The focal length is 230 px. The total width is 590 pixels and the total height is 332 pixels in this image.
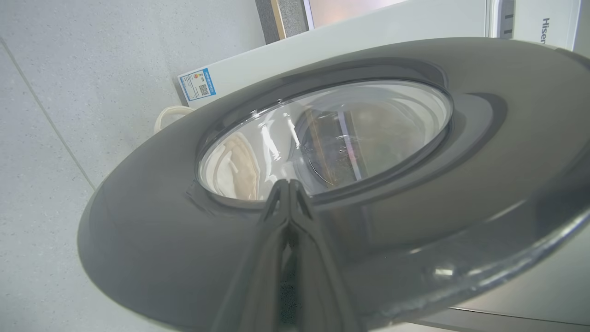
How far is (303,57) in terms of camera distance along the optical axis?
0.35 metres

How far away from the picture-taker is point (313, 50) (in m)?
0.34

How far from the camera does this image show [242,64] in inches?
15.45
